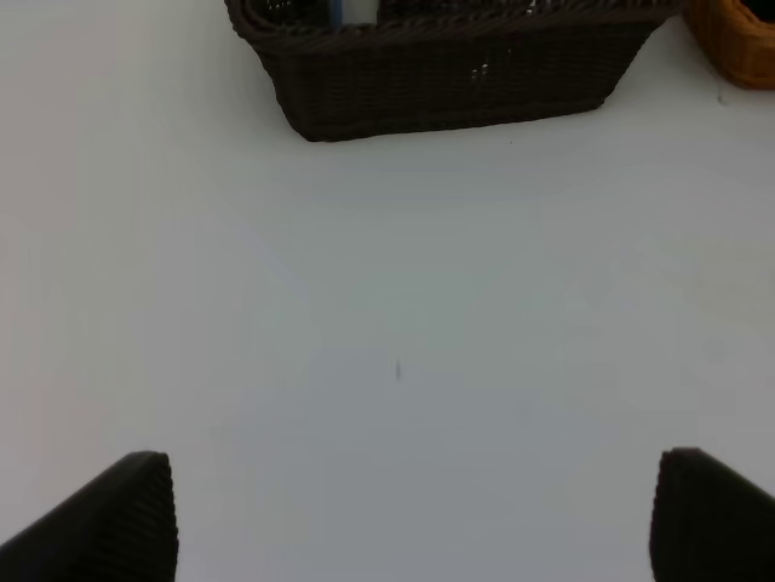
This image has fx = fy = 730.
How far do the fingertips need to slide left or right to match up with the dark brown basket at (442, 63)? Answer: 31 mm to the right
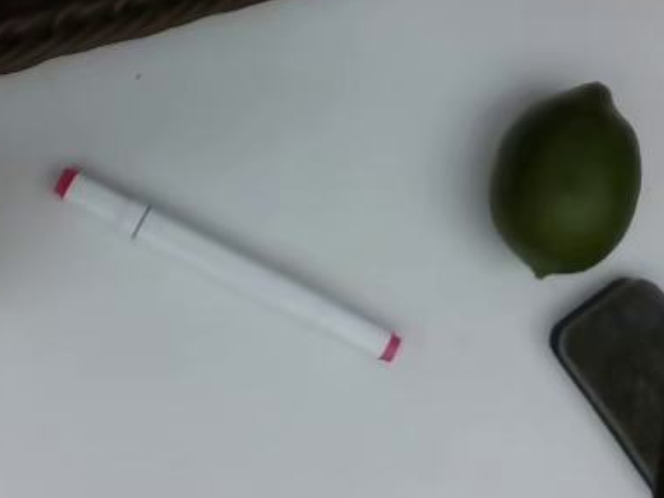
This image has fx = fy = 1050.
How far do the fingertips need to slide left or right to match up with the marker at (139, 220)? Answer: 64 mm to the left
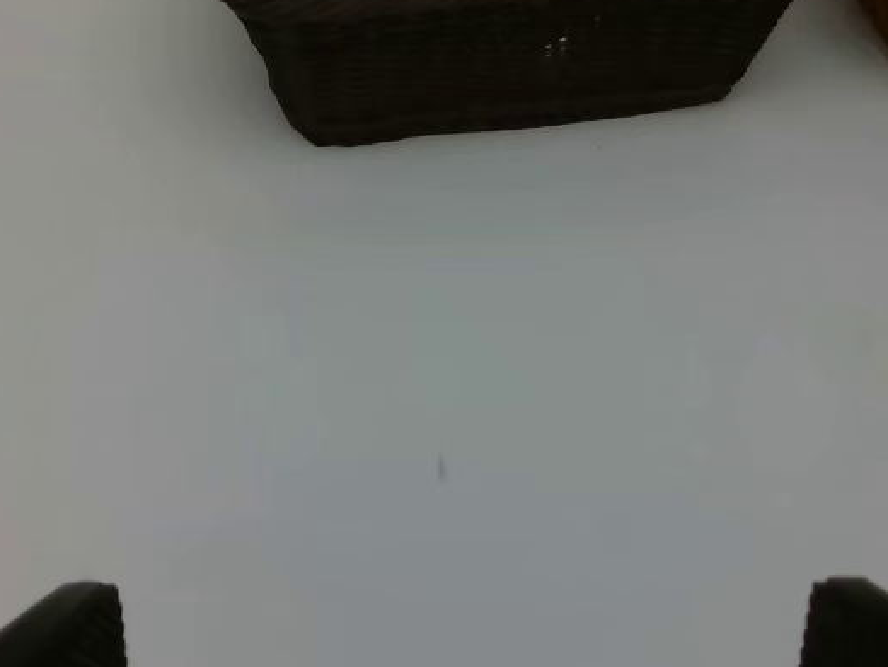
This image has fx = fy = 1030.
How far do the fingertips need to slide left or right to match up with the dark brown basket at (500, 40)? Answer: 29 mm to the right
